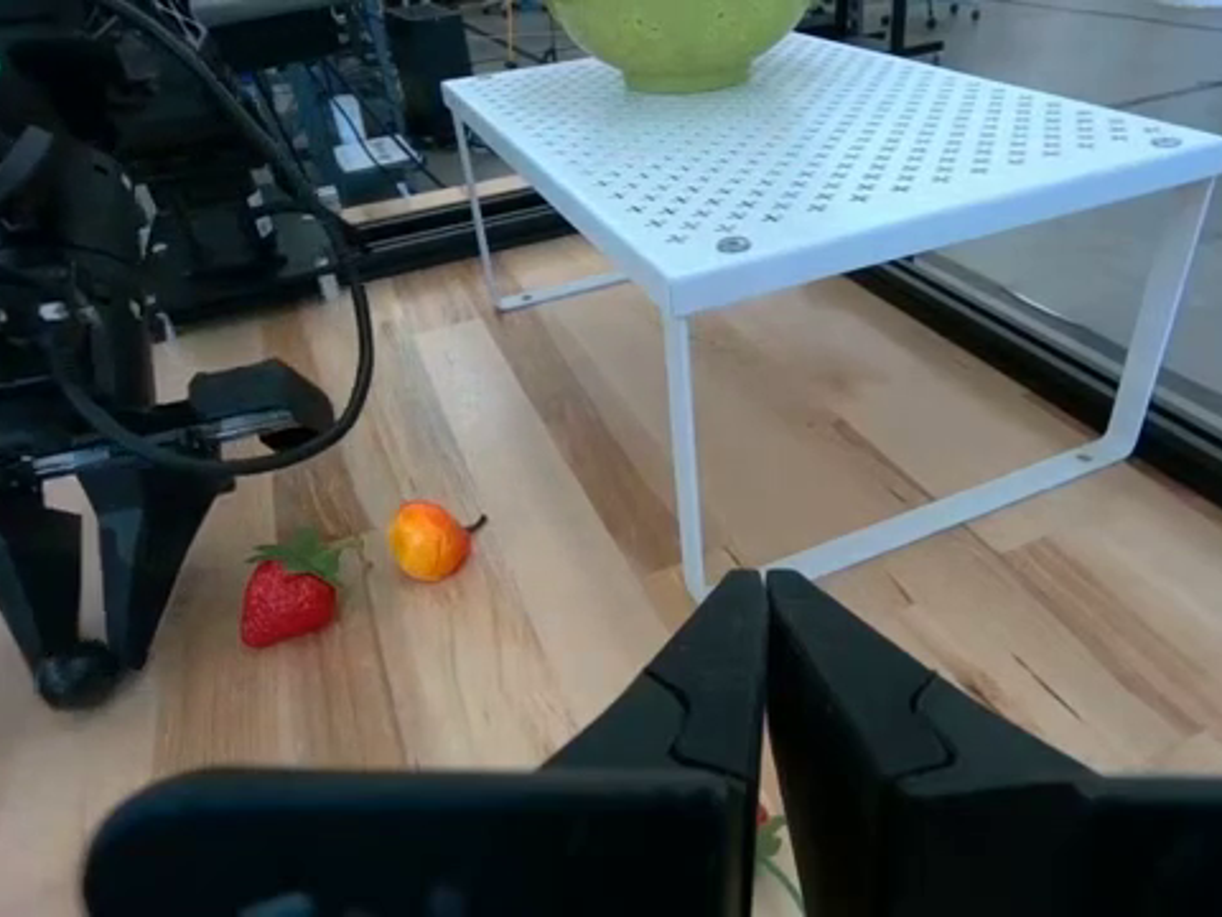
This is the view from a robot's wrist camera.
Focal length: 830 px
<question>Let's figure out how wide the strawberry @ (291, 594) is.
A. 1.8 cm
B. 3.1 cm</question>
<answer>B</answer>
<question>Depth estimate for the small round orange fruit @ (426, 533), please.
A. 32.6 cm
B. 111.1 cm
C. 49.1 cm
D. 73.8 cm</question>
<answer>A</answer>
